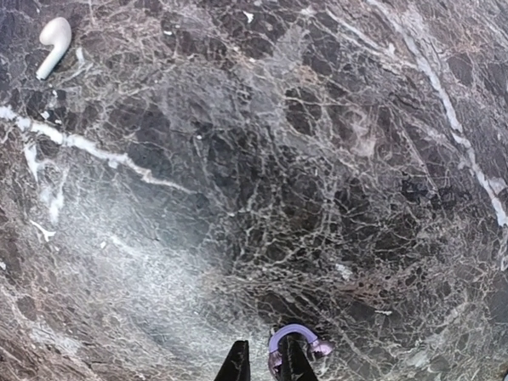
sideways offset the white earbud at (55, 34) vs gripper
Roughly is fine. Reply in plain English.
Compared with the fingertips, the white earbud at (55, 34) sits off to the side by 10 centimeters to the left.
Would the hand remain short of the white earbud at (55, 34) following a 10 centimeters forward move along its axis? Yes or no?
no
